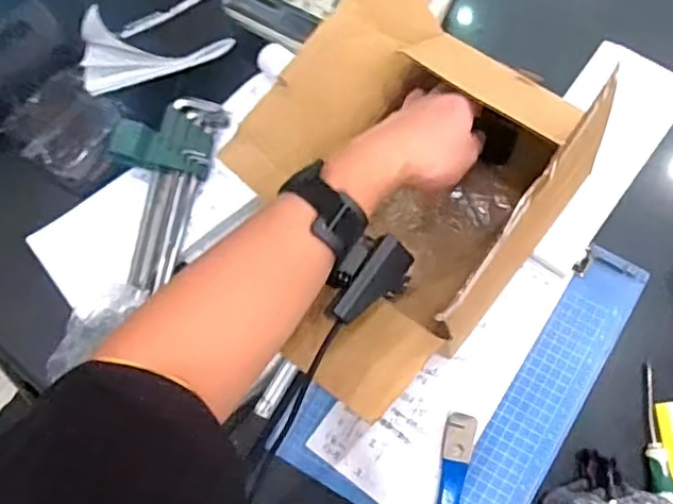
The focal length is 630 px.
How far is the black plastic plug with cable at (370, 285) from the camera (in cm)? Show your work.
Opposite edges: (330, 316), (402, 244)
Actual span ≈ 7.1 cm
Apparent span = √((402 - 330)² + (316 - 244)²) = 102 px
Depth = focal length · actual span / apparent span = 630 · 7.1 / 102 = 43.9 cm
